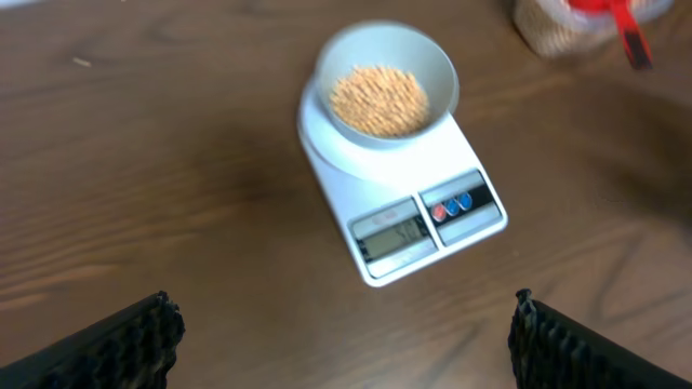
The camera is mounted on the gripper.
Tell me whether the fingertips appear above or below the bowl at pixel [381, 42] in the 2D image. below
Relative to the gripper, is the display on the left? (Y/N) N
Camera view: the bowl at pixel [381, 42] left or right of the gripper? right
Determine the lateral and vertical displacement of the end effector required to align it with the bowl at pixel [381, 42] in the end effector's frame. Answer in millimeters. right by 30 millimeters, then up by 56 millimeters
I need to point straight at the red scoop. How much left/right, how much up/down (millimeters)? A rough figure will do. right by 273 millimeters, then up by 49 millimeters
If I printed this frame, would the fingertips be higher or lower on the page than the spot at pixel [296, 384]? higher
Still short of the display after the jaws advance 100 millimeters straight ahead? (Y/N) Y
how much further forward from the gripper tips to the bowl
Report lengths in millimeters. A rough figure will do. about 287 millimeters
